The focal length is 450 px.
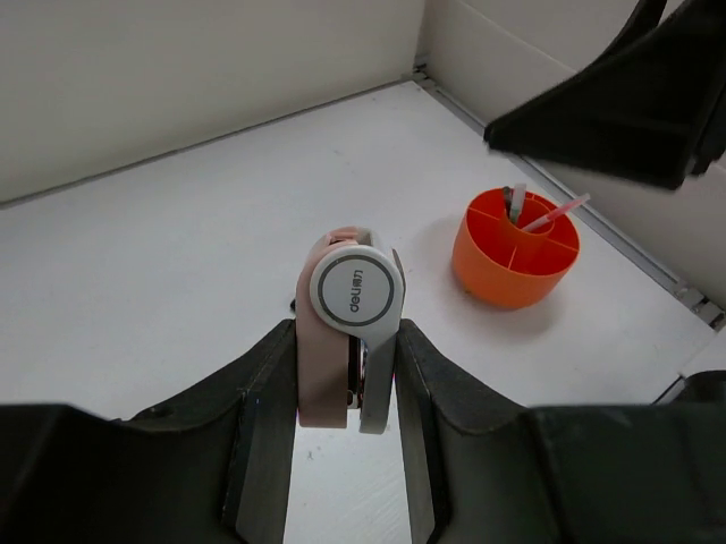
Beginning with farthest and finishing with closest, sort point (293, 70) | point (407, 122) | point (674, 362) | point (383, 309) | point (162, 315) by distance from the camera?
point (407, 122), point (293, 70), point (674, 362), point (162, 315), point (383, 309)

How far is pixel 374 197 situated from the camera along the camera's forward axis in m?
0.698

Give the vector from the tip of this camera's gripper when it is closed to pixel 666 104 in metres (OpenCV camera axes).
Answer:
(0.129, -0.087, 0.030)

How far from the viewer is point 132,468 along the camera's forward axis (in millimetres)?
47

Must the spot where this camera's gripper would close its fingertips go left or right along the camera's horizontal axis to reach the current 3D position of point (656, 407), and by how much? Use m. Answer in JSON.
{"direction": "right", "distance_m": 0.028}

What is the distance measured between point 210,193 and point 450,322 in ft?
1.315

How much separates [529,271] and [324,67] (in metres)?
0.506

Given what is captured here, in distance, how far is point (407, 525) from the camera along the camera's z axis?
436 millimetres

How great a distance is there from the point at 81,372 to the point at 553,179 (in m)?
0.771

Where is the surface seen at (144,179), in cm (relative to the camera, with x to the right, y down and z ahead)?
(-33.6, -15.0, 66.9)

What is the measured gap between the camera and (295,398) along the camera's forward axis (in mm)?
129

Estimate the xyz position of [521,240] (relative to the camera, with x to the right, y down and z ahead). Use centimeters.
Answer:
(18.6, -4.5, 53.2)

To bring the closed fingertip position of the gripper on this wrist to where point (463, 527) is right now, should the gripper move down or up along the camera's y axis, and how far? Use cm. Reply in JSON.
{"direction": "down", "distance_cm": 1.9}

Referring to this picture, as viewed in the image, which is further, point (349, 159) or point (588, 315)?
point (349, 159)

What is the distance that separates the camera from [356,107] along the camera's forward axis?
2.734 feet

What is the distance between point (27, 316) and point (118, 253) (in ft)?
0.412

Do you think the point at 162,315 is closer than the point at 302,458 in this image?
No

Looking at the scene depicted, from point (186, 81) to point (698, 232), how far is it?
79.4 centimetres

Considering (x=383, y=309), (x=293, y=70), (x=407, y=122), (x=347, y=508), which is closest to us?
(x=383, y=309)

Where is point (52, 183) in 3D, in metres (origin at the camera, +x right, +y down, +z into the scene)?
(-0.459, -0.140, 0.643)

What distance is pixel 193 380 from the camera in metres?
0.498

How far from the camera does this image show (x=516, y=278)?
51.9 cm

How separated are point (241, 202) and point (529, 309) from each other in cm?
44.2

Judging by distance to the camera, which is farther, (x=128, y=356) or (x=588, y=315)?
(x=588, y=315)

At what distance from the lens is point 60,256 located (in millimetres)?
573

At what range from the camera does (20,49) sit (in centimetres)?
51.3

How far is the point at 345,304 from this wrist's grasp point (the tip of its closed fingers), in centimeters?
3.0
